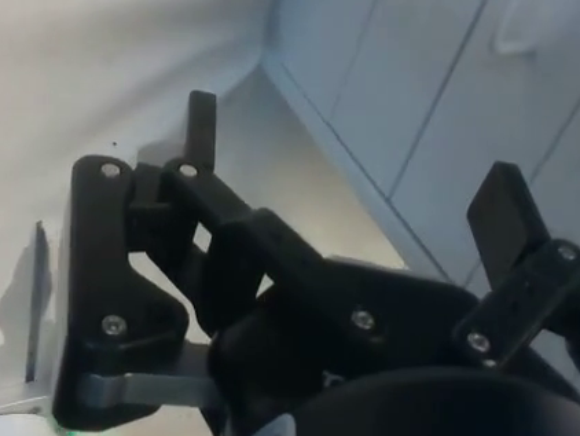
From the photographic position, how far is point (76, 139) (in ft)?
1.891

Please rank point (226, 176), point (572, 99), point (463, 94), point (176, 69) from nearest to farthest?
point (572, 99)
point (463, 94)
point (176, 69)
point (226, 176)

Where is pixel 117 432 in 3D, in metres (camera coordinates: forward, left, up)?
(0.792, 0.167, -0.207)

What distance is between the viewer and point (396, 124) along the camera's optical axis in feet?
1.572

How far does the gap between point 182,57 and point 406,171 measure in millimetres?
185

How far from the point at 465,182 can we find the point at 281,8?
0.687 ft

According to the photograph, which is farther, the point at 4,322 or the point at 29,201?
the point at 4,322

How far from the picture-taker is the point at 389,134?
487mm

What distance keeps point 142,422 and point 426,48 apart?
22.39 inches

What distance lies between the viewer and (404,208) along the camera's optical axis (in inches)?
19.07

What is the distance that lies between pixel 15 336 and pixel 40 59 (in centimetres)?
27.3

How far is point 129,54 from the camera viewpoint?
0.549m

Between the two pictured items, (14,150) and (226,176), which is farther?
(226,176)

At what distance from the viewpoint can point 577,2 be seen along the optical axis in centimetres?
36.2

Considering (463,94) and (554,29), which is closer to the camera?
(554,29)

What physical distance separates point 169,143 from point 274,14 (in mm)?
120

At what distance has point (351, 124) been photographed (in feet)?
1.700

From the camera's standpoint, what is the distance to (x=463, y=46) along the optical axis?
424 millimetres

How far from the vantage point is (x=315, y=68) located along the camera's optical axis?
546mm

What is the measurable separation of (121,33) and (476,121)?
23.9 cm

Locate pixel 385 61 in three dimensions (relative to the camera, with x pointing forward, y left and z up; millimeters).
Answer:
(482, -53, 88)

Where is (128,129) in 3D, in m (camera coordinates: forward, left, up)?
(0.592, 0.115, 0.063)

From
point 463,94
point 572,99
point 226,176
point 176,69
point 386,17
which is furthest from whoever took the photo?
point 226,176
